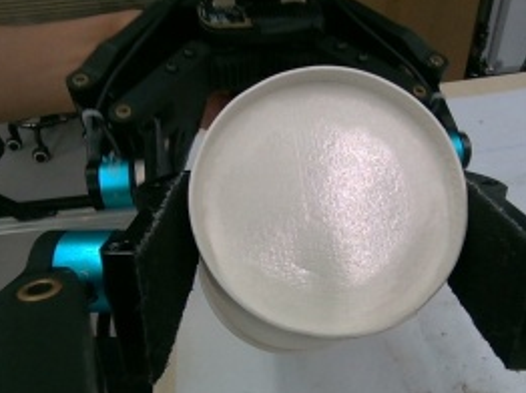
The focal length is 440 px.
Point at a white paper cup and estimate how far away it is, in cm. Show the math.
Location: (328, 187)
Edges: (194, 227), (463, 182)
Span in the image = √((463 - 194)² + (227 - 182)²) = 273 px
True span ≈ 5.8 cm
Depth = focal length · true span / span in the image = 440 · 5.8 / 273 = 9.3 cm
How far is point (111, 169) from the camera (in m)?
0.13
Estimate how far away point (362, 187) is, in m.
0.10
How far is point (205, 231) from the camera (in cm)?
9.0
